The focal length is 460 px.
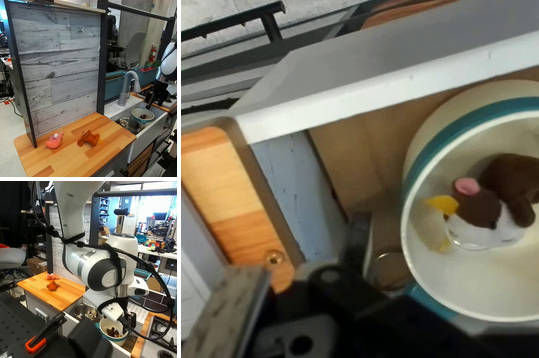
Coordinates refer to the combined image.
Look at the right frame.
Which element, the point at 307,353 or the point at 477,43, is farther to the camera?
the point at 477,43

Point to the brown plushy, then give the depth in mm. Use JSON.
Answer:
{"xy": [501, 193], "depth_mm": 238}

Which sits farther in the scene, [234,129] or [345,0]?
[345,0]

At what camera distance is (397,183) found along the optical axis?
0.28 metres

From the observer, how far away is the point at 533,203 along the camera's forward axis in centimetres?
24.9

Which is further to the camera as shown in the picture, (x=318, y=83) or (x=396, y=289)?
(x=396, y=289)

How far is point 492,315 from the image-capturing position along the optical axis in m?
0.24

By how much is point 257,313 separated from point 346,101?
9.9 cm

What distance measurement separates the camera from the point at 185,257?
0.641 ft

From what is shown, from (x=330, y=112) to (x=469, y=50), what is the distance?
0.06m

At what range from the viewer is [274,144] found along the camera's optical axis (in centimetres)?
22.1

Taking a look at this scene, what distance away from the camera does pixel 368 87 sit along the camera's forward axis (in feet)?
0.58

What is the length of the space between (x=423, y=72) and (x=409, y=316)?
10.6cm

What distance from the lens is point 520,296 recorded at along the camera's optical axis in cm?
24.2

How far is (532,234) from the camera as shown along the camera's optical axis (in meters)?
0.26

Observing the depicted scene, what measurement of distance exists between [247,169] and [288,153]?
4.7 centimetres

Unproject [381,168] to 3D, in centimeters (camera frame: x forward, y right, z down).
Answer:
(27.3, 1.3, -0.6)

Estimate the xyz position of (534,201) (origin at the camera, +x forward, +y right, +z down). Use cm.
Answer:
(24.7, 9.7, 1.3)
